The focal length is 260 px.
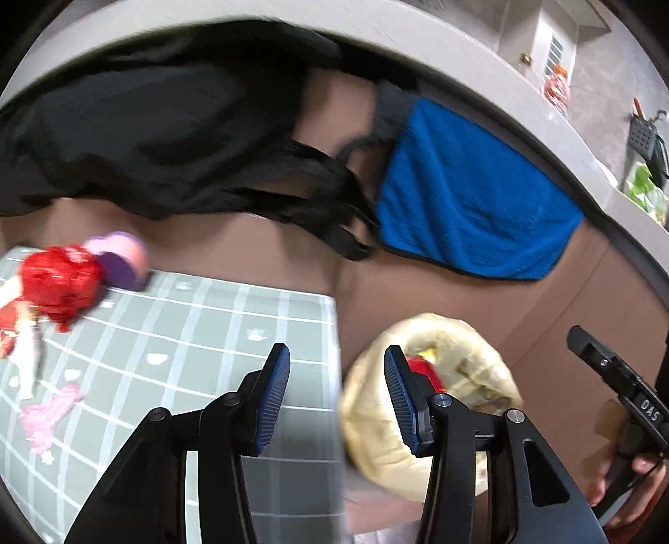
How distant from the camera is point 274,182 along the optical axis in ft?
0.740

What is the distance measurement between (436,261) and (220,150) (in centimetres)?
26.5

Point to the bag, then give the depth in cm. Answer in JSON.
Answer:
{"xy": [460, 339], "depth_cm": 34.0}

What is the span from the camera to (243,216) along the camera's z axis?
9.81 inches

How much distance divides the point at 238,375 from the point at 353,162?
0.224 m

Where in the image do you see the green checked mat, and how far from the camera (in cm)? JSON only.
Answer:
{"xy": [188, 334], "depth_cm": 22.7}

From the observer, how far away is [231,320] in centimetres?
25.6

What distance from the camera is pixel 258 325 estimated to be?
0.262m

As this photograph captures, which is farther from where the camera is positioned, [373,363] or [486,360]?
[486,360]

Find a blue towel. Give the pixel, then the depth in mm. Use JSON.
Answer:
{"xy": [472, 209], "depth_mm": 252}

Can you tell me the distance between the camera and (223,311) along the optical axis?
0.261m

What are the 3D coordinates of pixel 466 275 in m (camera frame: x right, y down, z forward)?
(0.179, -0.010, 0.318)

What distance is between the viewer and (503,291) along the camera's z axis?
1.187 ft

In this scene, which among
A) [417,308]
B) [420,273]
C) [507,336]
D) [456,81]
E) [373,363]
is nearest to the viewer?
[456,81]

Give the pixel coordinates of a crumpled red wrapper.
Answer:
[58, 280]

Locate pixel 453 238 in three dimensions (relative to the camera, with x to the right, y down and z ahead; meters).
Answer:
(0.137, -0.052, 0.273)

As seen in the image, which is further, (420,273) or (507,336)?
(507,336)

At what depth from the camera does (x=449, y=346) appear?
0.343m

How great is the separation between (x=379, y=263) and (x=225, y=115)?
0.228 metres

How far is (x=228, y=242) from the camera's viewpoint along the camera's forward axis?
0.266 meters

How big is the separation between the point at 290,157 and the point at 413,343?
256mm

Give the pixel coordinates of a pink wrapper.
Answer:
(50,410)
